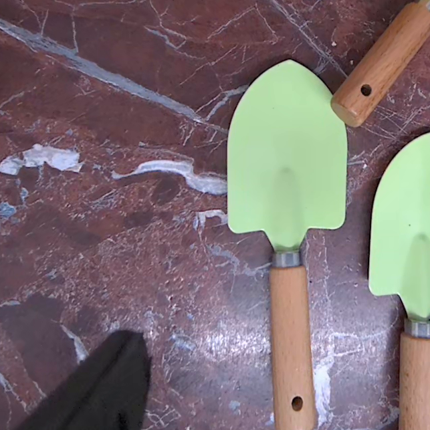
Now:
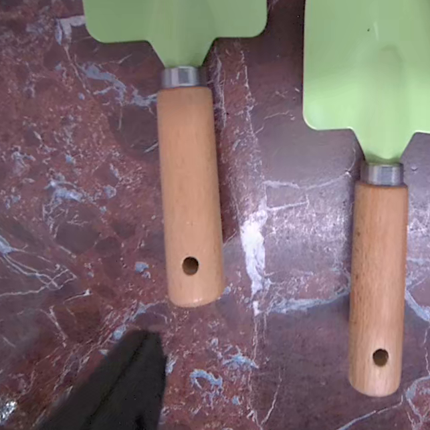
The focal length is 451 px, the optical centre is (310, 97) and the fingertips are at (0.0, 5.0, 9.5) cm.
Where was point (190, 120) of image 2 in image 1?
[296, 291]
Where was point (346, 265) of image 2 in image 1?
[390, 399]
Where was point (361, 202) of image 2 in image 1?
[408, 350]
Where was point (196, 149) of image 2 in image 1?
[300, 312]
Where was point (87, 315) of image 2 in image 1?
out of view
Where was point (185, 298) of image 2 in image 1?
out of view
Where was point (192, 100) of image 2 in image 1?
[296, 276]
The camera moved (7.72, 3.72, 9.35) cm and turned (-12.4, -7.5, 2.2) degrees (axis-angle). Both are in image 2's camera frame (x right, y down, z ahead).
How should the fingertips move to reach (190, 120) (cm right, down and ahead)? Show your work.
Match in image 1: (296, 291)
Lens distortion: small
Without the rotation = (296, 291) rotated by (12.4, 7.5, -2.2) degrees = (360, 184)
Disparity in x = 360 - 190 = 170 px
Pixels from centre = 360 - 310 = 50 px
Depth = (focal length * move right - pixels from centre * move ahead) / disparity = (451 * 7.72 - 50 * 9.35) / 170 = (3481.72 - 467.5) / 170 = 3014.22 / 170 = 17.7 cm
Right of the camera = (x - centre x) * depth / focal length = (190 - 310) * 17.7 / 451 = -4.7 cm
Down from the camera = (y - centre y) * depth / focal length = (120 - 97) * 17.7 / 451 = 0.9 cm
Offset = (right, down, depth) - fingertips = (-4.7, 0.9, 17.7) - (0.0, 5.0, 9.5) = (-4.7, -4.1, 8.2) cm
Between the fingers? no
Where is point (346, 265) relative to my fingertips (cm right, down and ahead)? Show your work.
Match in image 1: (390, 399)
Lens distortion: small
Without the rotation = (390, 399) rotated by (12.4, 7.5, -2.2) degrees = (449, 277)
Disparity in x = 449 - 346 = 103 px
Pixels from centre = 449 - 310 = 139 px
Depth = (focal length * move right - pixels from centre * move ahead) / disparity = (451 * 7.72 - 139 * 9.35) / 103 = (3481.72 - 1299.65) / 103 = 2182.07 / 103 = 21.2 cm
Right of the camera: about 1.7 cm
Down from the camera: about 7.4 cm
Offset = (right, down, depth) - fingertips = (1.7, 7.4, 21.2) - (0.0, 5.0, 9.5) = (1.7, 2.4, 11.7) cm
Between the fingers? no
